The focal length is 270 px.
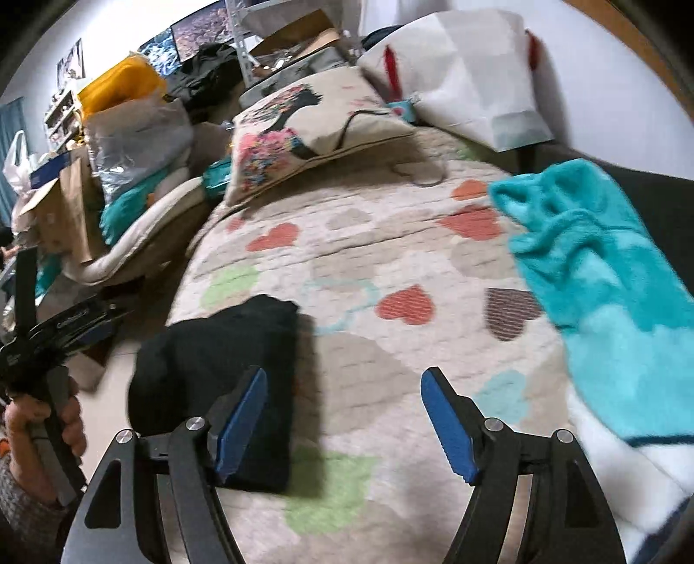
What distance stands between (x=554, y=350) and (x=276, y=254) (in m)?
0.388

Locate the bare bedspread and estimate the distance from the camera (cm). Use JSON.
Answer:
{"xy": [391, 243], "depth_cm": 36.2}

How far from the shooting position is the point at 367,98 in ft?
1.401

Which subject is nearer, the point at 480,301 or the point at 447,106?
the point at 480,301

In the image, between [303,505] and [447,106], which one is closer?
[303,505]

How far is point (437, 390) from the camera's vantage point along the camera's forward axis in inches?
3.76

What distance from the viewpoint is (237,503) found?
0.166 metres

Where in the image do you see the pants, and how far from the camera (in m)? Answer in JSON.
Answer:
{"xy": [217, 347], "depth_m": 0.230}

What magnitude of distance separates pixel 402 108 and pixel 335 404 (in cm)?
62.2

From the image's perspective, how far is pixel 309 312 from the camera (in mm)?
312

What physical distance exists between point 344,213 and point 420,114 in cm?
35.2

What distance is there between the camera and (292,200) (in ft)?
1.560

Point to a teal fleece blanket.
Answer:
(599, 278)

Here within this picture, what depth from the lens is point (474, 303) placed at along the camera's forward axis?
269mm

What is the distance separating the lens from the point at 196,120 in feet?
2.590

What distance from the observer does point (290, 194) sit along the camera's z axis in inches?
19.10

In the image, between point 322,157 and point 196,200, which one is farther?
point 196,200

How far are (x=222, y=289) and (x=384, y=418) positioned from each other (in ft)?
0.958

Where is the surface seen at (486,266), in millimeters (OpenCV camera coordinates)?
(178, -41, 296)

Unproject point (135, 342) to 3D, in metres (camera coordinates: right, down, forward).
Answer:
(-0.876, 0.184, 0.862)
